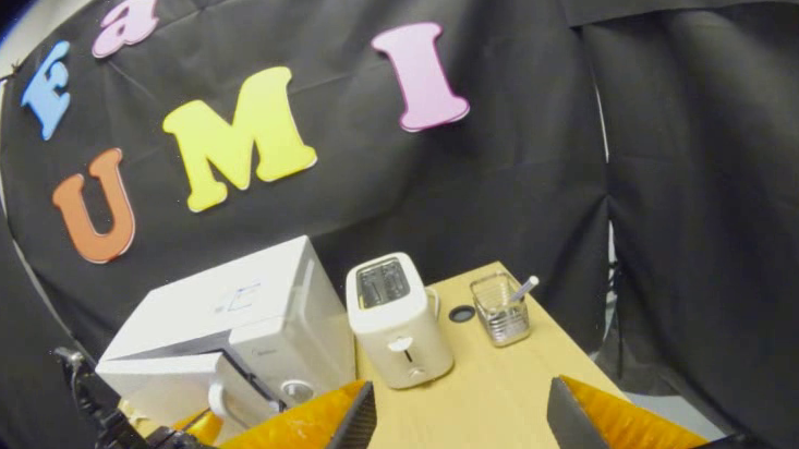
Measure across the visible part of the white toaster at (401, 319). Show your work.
True span: about 12.5 cm
Edges: (355, 335), (436, 308)
Span in pixels = sqrt((436 - 355)^2 + (335 - 308)^2) = 85 px
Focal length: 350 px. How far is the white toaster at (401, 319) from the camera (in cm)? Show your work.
Depth = focal length * true span / span in pixels = 350 * 12.5 / 85 = 51.5 cm
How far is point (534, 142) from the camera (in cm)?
85.8
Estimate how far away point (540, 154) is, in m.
0.875
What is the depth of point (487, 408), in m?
0.465
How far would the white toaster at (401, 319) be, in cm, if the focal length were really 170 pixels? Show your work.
Depth = focal length * true span / span in pixels = 170 * 12.5 / 85 = 25.0 cm
